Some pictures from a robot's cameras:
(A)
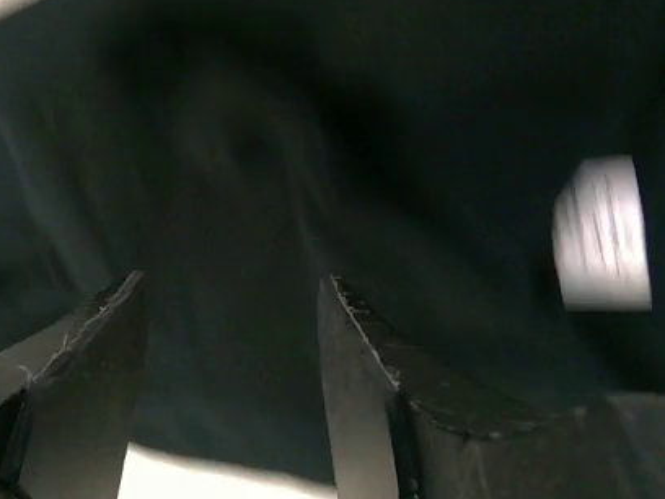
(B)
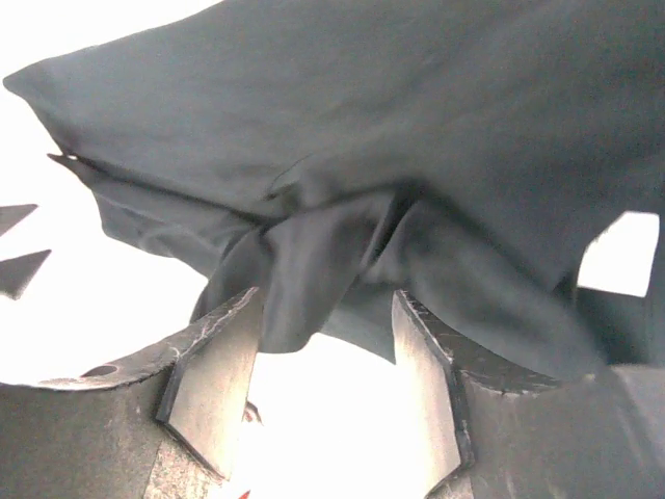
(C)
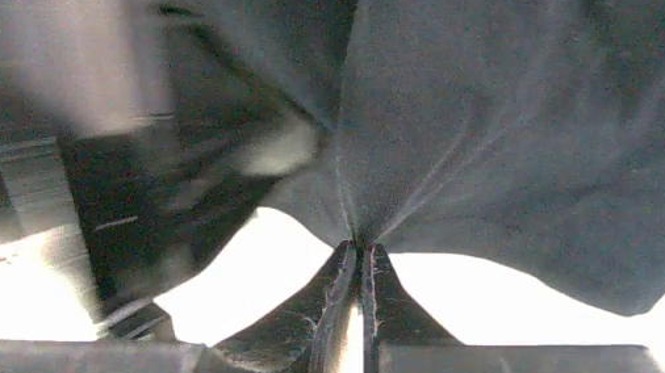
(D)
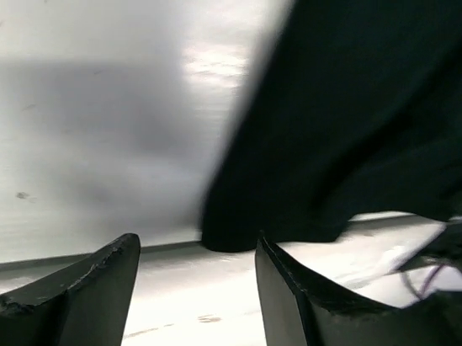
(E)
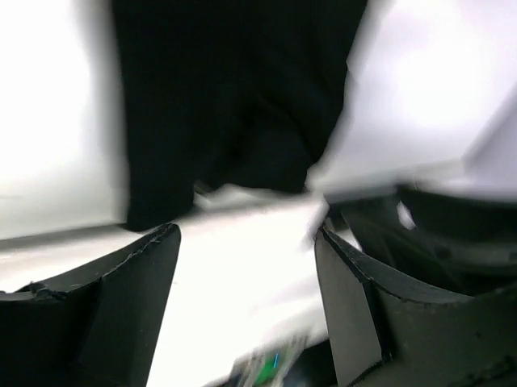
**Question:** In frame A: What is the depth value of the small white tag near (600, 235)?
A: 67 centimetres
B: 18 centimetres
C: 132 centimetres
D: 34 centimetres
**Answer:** B: 18 centimetres

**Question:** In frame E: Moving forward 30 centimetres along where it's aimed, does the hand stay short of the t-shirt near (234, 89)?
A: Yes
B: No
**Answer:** B: No

